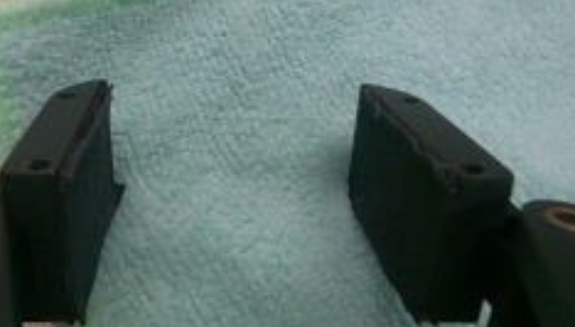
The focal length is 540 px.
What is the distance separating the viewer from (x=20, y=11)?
9.8cm

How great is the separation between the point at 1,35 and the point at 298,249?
0.230 feet

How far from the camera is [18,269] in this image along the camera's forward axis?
0.07m

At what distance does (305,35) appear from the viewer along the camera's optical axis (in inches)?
4.52

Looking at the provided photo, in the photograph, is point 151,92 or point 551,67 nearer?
point 151,92

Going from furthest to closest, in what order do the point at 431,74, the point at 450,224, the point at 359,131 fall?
the point at 431,74 > the point at 359,131 > the point at 450,224

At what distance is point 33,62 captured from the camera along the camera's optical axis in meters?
0.10

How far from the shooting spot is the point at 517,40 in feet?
0.42

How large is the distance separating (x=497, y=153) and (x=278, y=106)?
0.04m

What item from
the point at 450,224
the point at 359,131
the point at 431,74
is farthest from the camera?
the point at 431,74

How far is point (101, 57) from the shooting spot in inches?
3.99

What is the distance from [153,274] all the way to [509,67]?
87mm

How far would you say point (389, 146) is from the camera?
8.9cm

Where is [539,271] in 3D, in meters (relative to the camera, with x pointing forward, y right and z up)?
(0.068, 0.029, -0.012)

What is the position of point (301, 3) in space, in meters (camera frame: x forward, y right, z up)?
(0.119, 0.003, 0.036)

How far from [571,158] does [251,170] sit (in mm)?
63

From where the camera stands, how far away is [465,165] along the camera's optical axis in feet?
0.25

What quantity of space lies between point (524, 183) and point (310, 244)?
0.145 feet

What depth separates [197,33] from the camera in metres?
0.11

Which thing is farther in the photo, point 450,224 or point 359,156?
point 359,156

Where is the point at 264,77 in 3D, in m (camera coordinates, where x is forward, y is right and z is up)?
(0.107, -0.005, 0.017)

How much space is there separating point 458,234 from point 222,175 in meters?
0.04
